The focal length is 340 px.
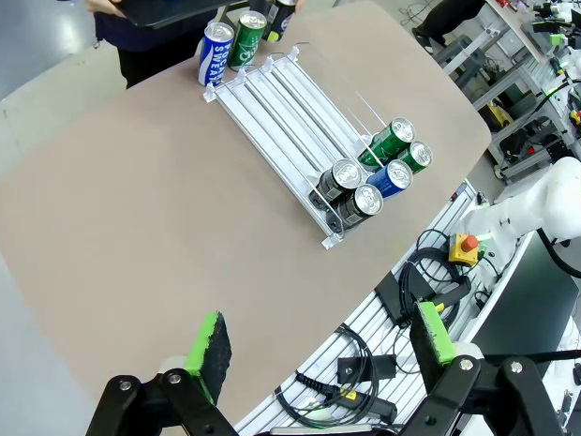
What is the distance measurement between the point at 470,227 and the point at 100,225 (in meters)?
0.944

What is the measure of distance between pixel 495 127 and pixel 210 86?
2269mm

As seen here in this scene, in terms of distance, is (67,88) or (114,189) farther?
(67,88)

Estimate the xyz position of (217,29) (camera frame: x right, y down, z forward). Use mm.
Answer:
(-127, -329, 523)

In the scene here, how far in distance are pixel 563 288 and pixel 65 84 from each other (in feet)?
7.995

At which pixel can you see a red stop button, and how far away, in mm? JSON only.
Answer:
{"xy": [471, 242], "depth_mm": 802}

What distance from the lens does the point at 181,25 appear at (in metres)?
0.781

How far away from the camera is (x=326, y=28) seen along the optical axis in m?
0.795

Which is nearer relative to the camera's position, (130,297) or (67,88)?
(130,297)

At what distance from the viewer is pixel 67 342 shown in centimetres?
43.1

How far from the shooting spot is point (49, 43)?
1.428m

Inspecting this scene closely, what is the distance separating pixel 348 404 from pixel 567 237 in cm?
62.9

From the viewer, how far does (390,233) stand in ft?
2.205

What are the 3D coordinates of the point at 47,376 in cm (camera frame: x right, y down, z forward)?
(-98.3, 63.3, 101.0)

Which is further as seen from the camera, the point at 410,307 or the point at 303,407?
the point at 410,307

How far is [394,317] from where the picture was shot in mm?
776

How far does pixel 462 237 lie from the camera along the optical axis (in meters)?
0.846

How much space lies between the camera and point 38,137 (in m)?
1.288
